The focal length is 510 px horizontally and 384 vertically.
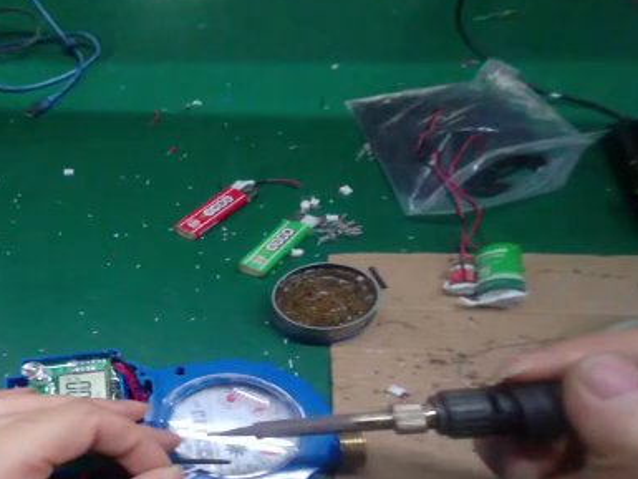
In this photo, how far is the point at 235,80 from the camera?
62.7cm

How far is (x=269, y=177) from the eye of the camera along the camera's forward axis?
506 millimetres

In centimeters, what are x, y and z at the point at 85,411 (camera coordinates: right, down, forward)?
(-6.5, 6.4, 13.4)

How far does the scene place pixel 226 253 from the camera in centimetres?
42.6

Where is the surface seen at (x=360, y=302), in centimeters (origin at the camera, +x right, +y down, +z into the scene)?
(2.8, 5.3, 37.0)

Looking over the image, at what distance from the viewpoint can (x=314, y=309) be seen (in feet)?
1.192

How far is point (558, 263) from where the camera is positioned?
45.1 cm

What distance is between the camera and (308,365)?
34.9 cm

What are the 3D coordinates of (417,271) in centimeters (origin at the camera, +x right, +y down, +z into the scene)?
(6.7, 3.3, 42.9)

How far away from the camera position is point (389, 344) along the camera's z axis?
36.9 centimetres

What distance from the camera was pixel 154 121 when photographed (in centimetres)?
56.2

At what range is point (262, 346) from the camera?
35.7 cm
